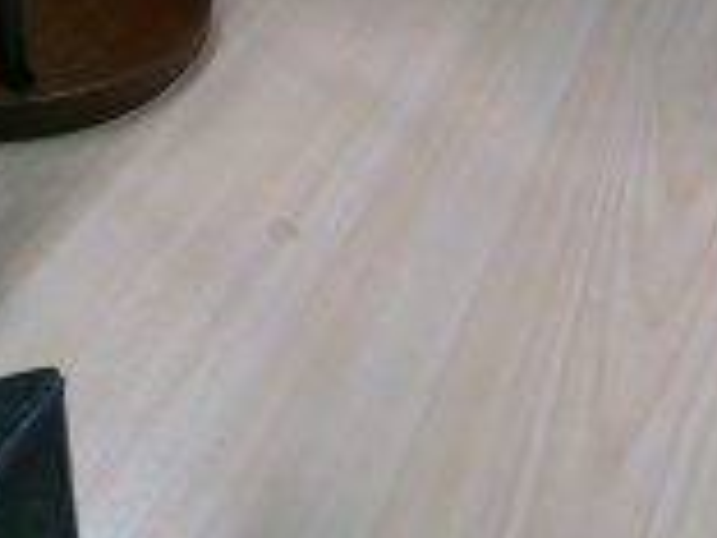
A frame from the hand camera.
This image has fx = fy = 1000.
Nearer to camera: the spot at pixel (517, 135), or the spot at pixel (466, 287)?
The spot at pixel (466, 287)
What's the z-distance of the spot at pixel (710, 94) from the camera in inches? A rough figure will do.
Approx. 11 inches
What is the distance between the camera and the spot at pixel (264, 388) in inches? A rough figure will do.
Approx. 7 inches
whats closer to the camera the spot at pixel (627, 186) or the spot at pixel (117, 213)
The spot at pixel (117, 213)
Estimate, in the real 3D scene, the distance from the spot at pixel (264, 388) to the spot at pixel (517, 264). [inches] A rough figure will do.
Approx. 3 inches
